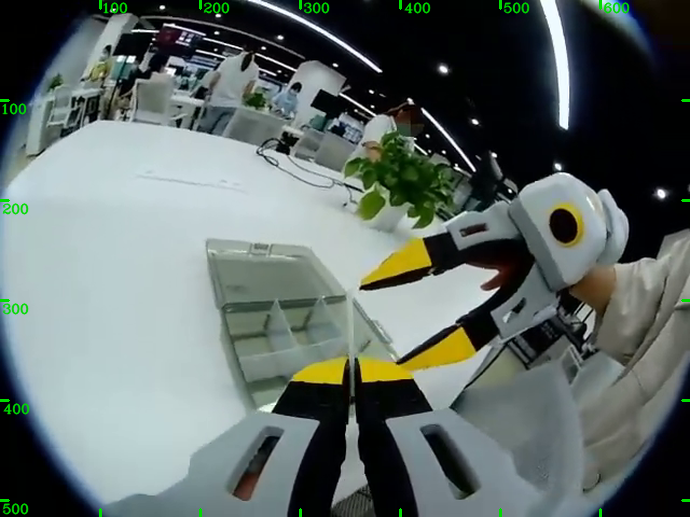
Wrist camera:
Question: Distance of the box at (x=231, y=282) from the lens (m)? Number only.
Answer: 0.219

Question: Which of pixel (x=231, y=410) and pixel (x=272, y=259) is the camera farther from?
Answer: pixel (x=272, y=259)

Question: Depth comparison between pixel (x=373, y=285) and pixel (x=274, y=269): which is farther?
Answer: pixel (x=274, y=269)

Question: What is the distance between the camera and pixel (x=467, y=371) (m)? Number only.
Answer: 0.330

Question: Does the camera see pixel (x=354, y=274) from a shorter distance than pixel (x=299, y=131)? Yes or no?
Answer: yes

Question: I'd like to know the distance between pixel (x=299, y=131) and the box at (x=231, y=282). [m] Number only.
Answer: 3.008

